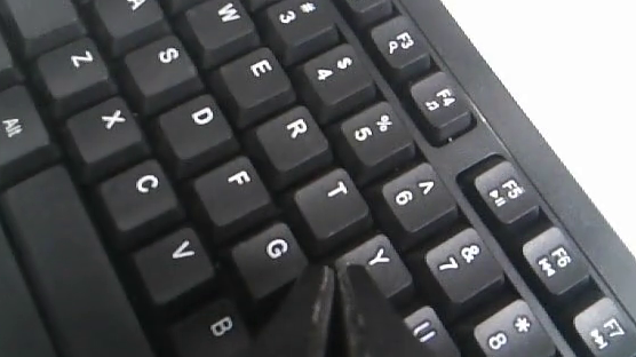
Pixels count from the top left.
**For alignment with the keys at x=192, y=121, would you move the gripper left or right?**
Going by the photo, left.

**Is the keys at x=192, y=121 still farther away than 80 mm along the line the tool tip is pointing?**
no

